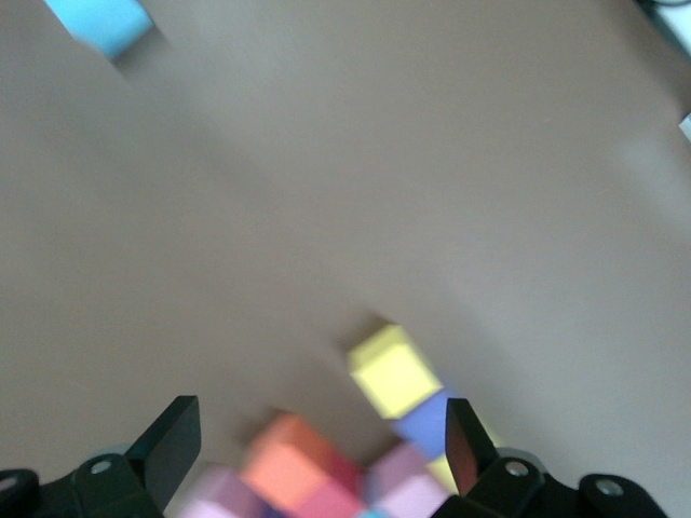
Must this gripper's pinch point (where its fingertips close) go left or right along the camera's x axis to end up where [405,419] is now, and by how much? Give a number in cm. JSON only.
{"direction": "right", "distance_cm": 6.8}

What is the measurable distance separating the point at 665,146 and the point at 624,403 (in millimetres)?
298

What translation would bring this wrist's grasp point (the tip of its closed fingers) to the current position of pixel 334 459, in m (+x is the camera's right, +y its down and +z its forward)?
(-0.007, 0.168, 0.327)

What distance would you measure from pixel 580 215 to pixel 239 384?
1.420 feet

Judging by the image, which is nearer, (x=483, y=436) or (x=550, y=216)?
(x=483, y=436)

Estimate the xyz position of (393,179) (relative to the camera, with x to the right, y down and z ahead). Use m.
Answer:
(0.048, -0.090, 0.449)

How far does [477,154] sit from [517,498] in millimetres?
403

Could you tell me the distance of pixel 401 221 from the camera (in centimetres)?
45.7

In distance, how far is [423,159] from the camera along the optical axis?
446 mm

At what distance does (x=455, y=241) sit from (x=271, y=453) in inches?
12.01

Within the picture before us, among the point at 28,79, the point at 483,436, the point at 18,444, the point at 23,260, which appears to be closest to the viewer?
the point at 483,436

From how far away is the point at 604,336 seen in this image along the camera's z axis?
482 millimetres

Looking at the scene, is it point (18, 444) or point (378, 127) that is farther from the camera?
point (18, 444)

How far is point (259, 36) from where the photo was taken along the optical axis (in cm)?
42.3

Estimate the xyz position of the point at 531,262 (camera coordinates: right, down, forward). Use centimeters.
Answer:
(20.4, -0.1, 46.6)

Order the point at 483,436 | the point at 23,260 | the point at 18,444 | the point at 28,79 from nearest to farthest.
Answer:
the point at 483,436, the point at 28,79, the point at 23,260, the point at 18,444

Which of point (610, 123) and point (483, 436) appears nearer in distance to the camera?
point (483, 436)

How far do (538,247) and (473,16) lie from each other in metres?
0.251

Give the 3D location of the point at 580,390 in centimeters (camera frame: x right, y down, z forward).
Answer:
(27.5, 15.1, 49.4)

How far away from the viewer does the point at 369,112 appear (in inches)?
17.21

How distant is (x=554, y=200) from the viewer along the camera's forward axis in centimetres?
45.4

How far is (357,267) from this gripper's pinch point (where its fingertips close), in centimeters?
30.8

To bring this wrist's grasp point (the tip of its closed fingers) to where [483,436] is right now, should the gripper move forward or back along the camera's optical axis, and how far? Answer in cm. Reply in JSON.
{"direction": "back", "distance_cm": 4.3}

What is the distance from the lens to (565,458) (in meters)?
0.510

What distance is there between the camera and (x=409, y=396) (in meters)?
0.424

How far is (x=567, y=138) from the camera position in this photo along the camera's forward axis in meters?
0.442

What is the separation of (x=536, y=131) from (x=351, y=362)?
325mm
